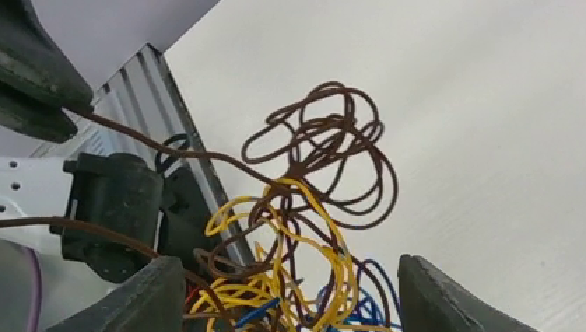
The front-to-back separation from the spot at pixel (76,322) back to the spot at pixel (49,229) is 0.32 metres.
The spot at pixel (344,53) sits 0.56 metres from the camera.
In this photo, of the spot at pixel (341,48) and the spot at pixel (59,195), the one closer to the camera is the spot at pixel (59,195).
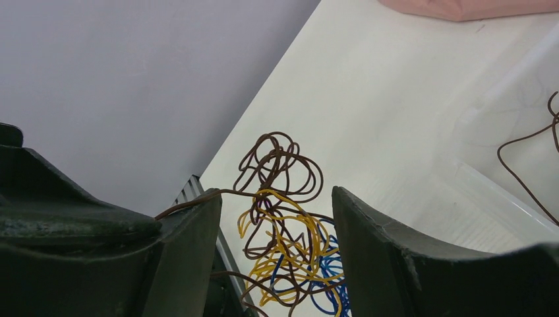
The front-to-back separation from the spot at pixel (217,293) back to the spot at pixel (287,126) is 0.07 metres.
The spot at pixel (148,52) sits 0.51 metres from the camera.
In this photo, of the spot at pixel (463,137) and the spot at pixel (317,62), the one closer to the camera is the spot at pixel (463,137).
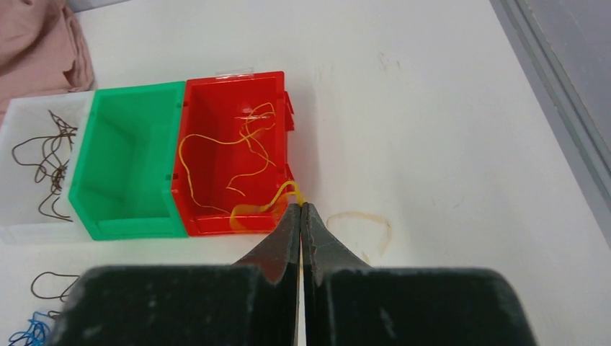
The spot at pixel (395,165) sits 0.38 metres from the camera.
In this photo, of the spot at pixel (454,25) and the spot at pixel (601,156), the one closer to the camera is the spot at pixel (601,156).
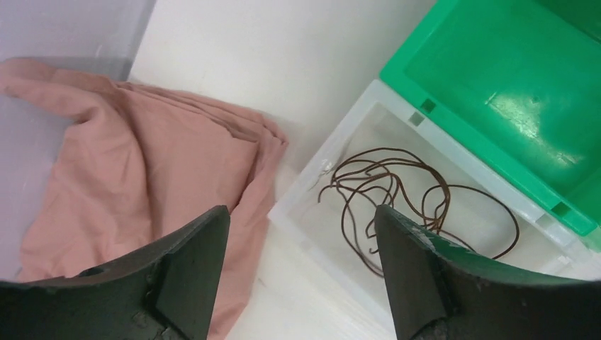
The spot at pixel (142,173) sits 0.32 metres from the camera.
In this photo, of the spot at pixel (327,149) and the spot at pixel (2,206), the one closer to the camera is the spot at pixel (327,149).
